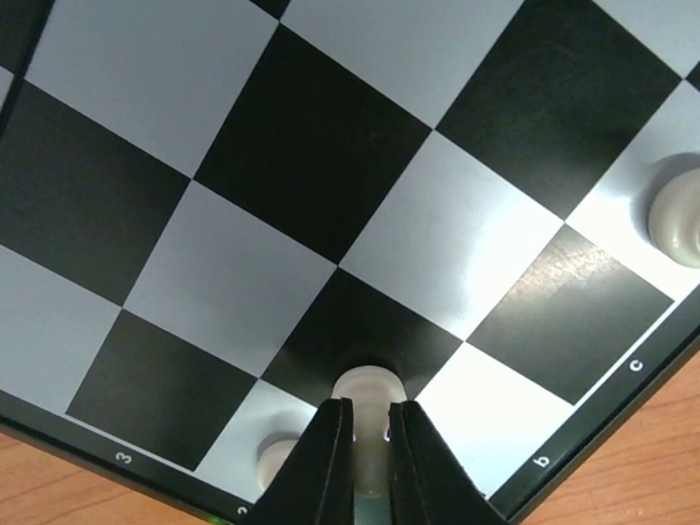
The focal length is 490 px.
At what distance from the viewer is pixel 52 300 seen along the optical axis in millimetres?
100

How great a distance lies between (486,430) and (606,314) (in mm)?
37

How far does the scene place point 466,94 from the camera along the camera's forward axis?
0.08 metres

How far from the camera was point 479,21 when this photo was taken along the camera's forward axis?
0.261ft

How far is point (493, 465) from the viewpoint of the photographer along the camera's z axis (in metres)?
0.12

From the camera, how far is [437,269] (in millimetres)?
97

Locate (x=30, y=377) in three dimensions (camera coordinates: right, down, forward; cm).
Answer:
(-6.8, 2.5, 10.7)

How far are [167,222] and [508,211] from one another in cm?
6.4

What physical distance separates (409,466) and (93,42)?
0.08m

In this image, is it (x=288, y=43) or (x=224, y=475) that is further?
(x=224, y=475)

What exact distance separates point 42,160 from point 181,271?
1.23 inches

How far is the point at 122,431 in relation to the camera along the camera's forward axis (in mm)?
113

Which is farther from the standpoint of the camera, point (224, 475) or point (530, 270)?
point (224, 475)

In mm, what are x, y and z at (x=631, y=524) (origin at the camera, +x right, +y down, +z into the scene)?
(86, 80, 147)

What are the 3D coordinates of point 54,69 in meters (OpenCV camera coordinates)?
(-0.050, -0.033, 0.083)

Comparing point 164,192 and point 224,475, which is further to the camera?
point 224,475

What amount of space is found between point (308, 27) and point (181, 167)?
0.109ft

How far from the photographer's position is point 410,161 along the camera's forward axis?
88 mm

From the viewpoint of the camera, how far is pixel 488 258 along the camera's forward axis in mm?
96

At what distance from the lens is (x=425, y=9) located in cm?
7.9

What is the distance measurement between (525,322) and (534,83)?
0.05 meters
